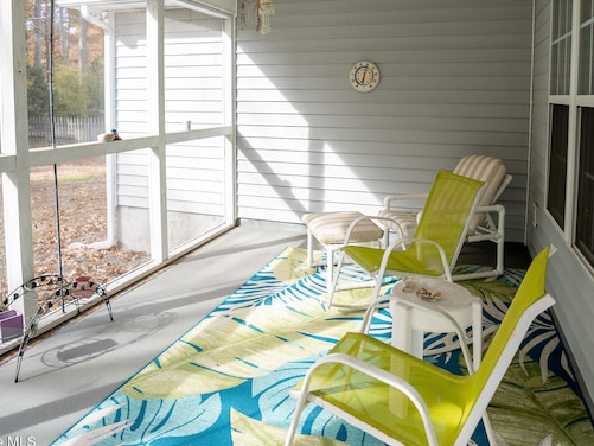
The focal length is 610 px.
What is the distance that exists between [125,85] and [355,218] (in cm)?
213

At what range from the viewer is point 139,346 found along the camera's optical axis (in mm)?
3561

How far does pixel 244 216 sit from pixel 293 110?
1321mm

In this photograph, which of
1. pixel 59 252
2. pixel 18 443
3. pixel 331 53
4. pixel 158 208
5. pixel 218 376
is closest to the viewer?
pixel 18 443

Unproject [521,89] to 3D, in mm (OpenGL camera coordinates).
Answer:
(2080, 1238, -5565)

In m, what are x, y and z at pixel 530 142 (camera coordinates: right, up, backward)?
(2.17, 0.74, -5.58)

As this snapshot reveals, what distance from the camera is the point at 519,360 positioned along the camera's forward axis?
3.34 meters

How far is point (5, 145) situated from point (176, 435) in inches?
77.7

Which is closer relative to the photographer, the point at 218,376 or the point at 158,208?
the point at 218,376

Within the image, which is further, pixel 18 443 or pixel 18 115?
pixel 18 115

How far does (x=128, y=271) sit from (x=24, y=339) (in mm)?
1850

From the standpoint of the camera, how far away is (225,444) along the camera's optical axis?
8.29 ft

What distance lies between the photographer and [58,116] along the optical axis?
3932mm

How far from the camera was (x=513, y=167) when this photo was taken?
5.73m

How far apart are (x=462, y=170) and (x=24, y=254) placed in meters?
3.62

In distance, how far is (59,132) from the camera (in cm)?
395

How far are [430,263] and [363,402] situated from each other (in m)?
1.97

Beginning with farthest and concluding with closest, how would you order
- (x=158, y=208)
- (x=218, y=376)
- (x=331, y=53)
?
(x=331, y=53)
(x=158, y=208)
(x=218, y=376)

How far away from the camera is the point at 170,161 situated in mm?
6430

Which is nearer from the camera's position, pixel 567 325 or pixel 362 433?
pixel 362 433

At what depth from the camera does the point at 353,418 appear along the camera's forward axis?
6.50ft

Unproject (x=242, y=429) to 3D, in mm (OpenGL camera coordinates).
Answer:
(-235, -891, -2633)

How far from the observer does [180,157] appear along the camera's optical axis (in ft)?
21.2
